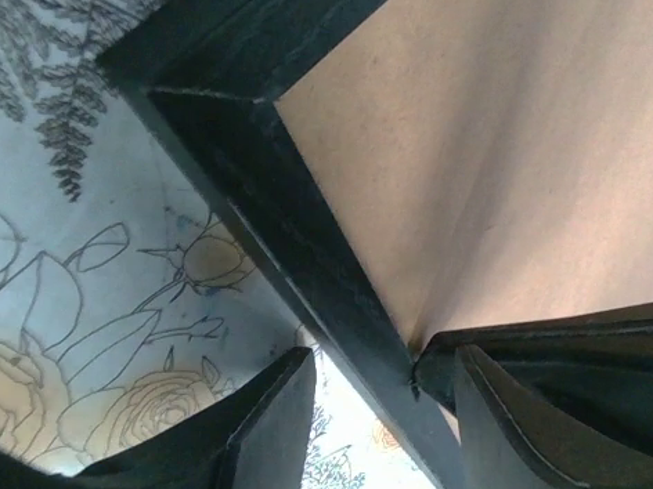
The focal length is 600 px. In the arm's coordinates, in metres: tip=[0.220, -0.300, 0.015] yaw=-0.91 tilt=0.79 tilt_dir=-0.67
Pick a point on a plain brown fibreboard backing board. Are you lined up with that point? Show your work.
Plain brown fibreboard backing board: pixel (527, 123)
Going straight down, the gripper lands at: (380, 345)
Error right in the image ~ 0.065 m
Error up in the image ~ 0.036 m
Image right, in the arm's axes = (cos(yaw), sin(yaw)) = (cos(-0.91), sin(-0.91)) = (0.614, -0.790)
Image up, in the arm's axes = (-sin(yaw), cos(yaw)) = (0.790, 0.614)
Move = error right * image right + error up * image up = 0.065 * (0.614, -0.790) + 0.036 * (0.790, 0.614) = (0.068, -0.029) m
New position = tip + move = (0.220, -0.300) + (0.068, -0.029) = (0.288, -0.329) m
Distance to move = sqrt(0.068**2 + (-0.029)**2) = 0.074 m
Lined up (within 0.02 m)? 0.074 >= 0.02, so no
